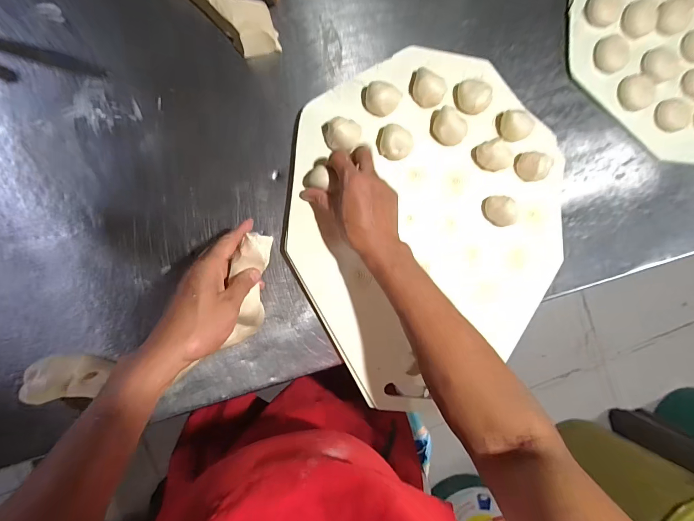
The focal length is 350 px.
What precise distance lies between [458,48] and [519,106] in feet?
0.447

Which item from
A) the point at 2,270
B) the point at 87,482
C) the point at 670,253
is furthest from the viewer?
the point at 670,253

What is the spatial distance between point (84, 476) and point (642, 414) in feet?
6.071

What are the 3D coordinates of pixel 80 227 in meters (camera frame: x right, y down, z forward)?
(-0.373, -0.046, 0.483)

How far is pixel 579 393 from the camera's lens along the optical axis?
4.533 ft

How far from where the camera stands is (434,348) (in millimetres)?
356

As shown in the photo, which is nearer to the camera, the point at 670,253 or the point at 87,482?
the point at 87,482

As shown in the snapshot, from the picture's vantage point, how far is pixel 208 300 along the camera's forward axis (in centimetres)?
33.3

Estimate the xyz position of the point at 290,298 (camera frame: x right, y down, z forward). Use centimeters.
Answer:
(-8.3, 5.6, 51.0)

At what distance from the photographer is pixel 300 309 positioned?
511 mm

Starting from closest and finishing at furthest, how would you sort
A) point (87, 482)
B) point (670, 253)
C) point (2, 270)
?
point (87, 482) → point (2, 270) → point (670, 253)

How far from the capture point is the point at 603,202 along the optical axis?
0.554 m

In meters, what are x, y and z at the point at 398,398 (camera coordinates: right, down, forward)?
(0.075, 0.203, 0.507)

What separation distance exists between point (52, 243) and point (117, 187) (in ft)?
0.386

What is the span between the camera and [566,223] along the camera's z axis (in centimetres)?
55.4

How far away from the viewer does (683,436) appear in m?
1.190

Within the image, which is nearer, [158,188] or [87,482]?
[87,482]

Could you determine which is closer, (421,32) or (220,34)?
(220,34)

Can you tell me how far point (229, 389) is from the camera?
499 millimetres

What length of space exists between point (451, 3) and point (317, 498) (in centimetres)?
66.8

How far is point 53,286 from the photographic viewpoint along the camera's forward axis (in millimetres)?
479

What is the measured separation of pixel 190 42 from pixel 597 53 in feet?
2.016

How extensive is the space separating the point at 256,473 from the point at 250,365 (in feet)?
0.610
